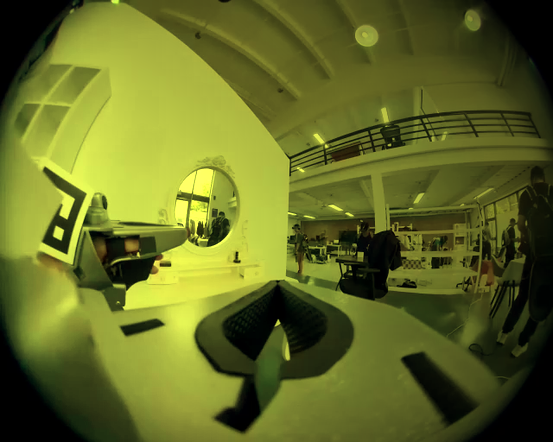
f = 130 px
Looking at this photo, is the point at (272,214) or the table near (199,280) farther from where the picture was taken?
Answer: point at (272,214)
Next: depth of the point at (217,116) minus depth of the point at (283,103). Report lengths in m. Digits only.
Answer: -3.17
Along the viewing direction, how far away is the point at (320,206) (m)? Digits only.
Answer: 5.18
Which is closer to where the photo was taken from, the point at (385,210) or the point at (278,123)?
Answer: point at (385,210)
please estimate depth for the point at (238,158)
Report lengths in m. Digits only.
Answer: 1.03
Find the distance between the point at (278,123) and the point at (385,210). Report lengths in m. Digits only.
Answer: 4.93
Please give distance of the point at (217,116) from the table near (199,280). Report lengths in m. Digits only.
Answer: 1.25
